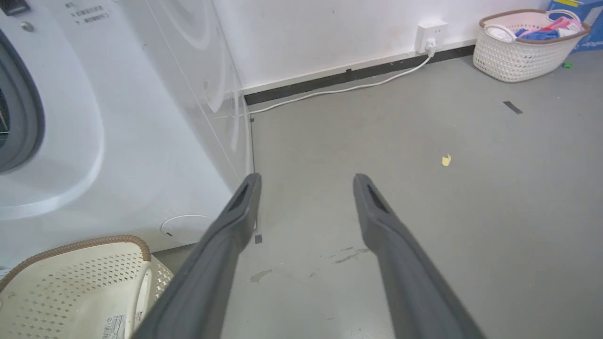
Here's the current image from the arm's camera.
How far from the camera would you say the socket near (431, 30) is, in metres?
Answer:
0.810 m
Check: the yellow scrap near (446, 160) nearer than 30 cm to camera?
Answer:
No
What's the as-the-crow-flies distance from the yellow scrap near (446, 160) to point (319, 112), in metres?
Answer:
0.419 m
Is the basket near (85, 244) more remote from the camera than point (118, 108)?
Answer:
Yes
